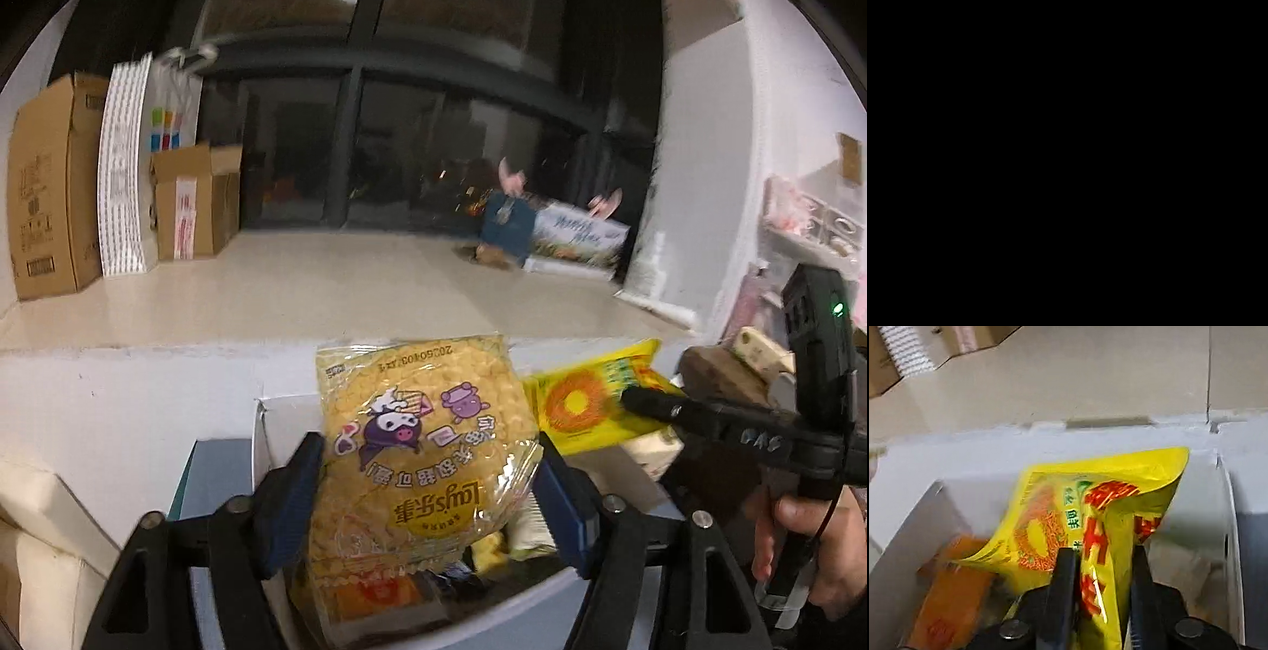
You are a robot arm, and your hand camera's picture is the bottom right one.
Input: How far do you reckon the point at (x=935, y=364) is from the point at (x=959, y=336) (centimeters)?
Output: 7.7 centimeters
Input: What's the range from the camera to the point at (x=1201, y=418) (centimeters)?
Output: 30.4 centimeters
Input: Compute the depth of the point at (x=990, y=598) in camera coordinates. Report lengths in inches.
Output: 11.6 inches
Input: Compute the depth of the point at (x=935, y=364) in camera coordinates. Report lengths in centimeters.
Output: 71.5 centimeters
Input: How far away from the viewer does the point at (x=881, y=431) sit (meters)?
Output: 0.537 meters
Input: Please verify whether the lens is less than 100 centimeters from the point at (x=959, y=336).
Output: yep
